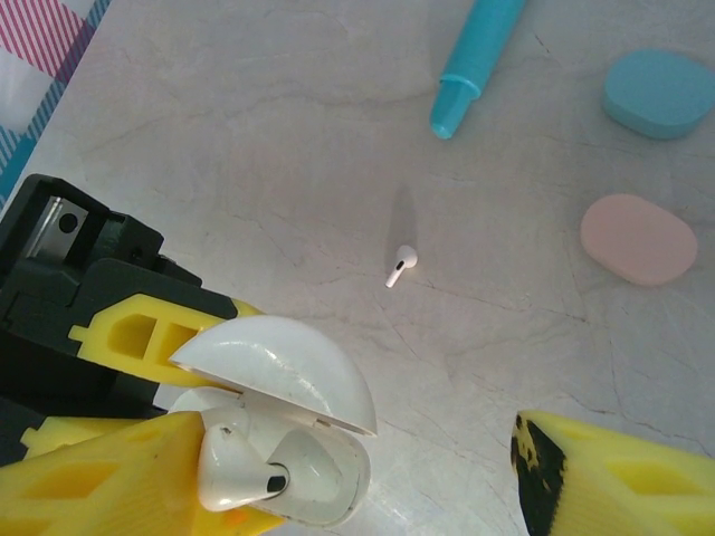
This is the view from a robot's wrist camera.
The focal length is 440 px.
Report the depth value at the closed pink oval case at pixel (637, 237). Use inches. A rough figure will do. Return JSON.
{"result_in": 10}
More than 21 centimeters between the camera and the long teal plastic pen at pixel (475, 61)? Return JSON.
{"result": true}
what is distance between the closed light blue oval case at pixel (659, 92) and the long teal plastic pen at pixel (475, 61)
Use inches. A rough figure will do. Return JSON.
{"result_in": 4}
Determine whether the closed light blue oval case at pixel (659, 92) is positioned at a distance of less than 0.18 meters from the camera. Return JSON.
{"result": false}
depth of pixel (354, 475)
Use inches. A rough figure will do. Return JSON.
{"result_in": 4}
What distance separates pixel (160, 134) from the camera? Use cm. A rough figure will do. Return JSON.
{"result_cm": 45}
